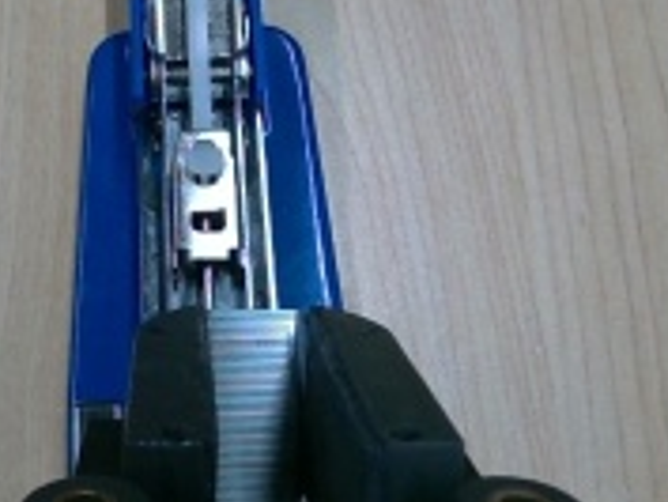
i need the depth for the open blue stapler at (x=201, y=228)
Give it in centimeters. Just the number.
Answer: 15
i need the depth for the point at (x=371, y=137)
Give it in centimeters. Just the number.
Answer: 19
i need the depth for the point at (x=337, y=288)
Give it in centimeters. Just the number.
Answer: 17
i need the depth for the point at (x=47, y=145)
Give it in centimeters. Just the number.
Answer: 18
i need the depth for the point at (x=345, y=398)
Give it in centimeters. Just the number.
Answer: 8
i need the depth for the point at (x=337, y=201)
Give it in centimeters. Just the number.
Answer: 19
